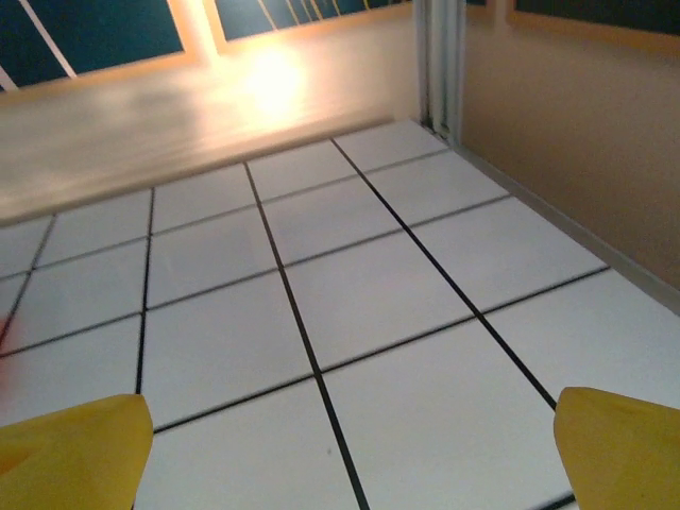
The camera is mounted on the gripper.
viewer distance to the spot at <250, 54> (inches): 17.1
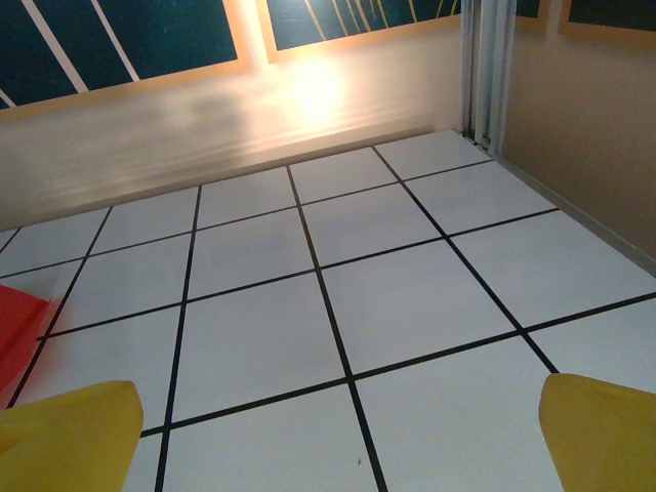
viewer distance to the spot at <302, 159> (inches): 19.3
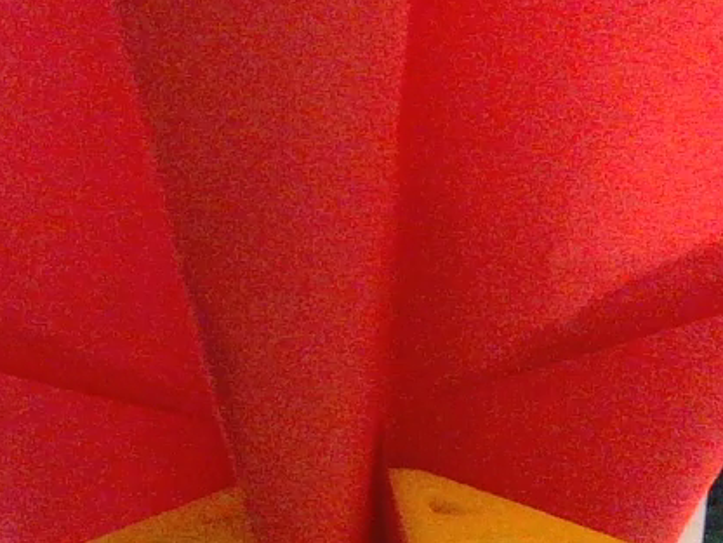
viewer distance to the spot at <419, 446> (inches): 3.4
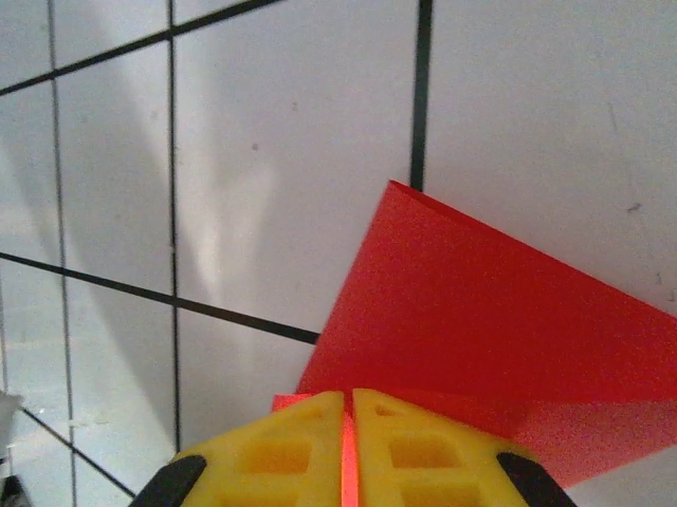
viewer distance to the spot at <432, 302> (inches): 3.7
